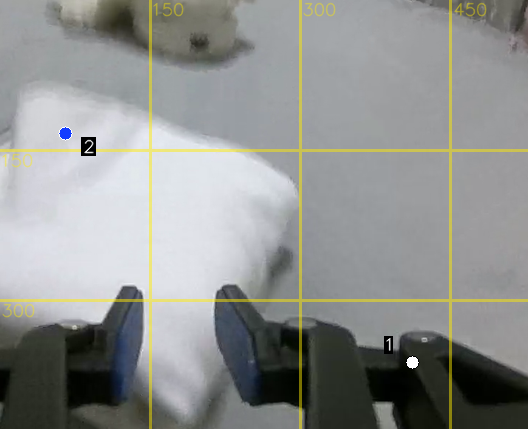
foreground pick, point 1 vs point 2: point 1
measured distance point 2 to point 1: 20 centimetres
